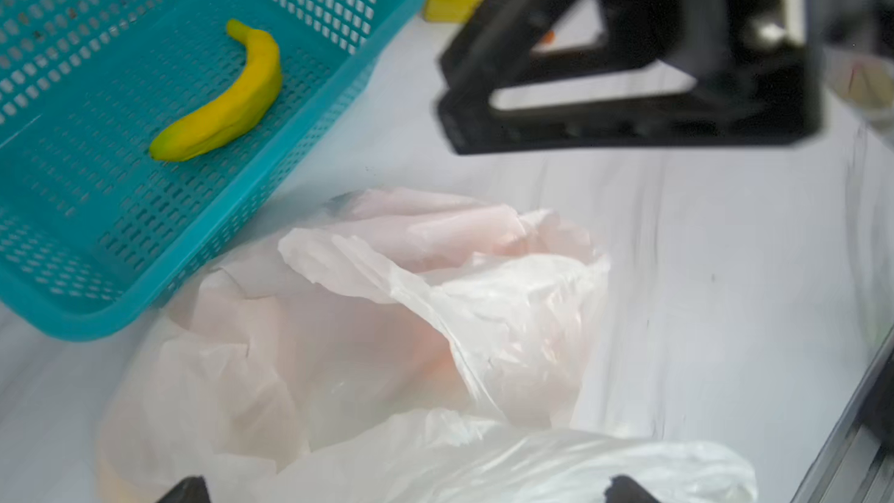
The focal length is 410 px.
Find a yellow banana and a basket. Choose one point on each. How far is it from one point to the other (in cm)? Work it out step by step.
Yellow banana: at (234, 110), depth: about 34.9 cm
Basket: at (17, 292), depth: about 21.4 cm
Difference across the image: about 14.9 cm
Depth difference = 34.9 - 21.4 = 13.5 cm
Distance = sqrt(difference across the image^2 + depth difference^2) = sqrt(14.9^2 + 13.5^2) = 20.1 cm
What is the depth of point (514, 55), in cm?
9.8
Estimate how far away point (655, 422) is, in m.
0.357
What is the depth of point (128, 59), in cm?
38.3
